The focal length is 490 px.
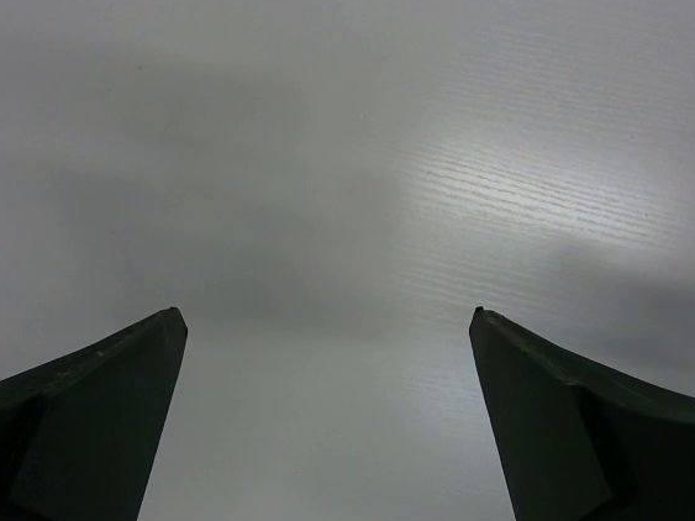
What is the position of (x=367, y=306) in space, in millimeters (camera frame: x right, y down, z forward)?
(11, 26, 270)

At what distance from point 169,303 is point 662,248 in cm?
27.3

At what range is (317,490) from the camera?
293 mm

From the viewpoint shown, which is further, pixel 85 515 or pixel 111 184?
pixel 111 184

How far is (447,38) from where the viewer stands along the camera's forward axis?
0.795 ft

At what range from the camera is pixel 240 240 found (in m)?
0.26

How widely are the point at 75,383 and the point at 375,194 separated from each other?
190 mm

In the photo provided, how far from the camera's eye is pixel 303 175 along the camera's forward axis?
25.6 centimetres

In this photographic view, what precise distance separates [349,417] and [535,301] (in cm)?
12.5

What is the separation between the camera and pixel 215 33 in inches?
9.57

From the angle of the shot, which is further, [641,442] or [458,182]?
[458,182]

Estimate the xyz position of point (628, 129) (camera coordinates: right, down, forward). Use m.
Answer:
(0.146, -0.068, 0.249)

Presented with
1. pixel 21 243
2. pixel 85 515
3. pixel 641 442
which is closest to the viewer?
pixel 641 442

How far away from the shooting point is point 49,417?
0.08 metres

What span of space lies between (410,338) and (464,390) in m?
0.04

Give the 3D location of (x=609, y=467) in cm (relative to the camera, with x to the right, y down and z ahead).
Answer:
(3.9, 3.1, 7.1)

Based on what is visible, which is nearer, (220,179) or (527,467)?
(527,467)

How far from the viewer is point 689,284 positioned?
26.5 centimetres

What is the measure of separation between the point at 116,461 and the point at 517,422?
0.09m

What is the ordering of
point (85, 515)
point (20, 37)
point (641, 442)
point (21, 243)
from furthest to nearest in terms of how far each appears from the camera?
1. point (21, 243)
2. point (20, 37)
3. point (85, 515)
4. point (641, 442)

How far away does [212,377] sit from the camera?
279 mm

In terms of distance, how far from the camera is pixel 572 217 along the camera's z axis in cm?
25.9

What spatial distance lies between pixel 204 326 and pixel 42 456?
19.6cm
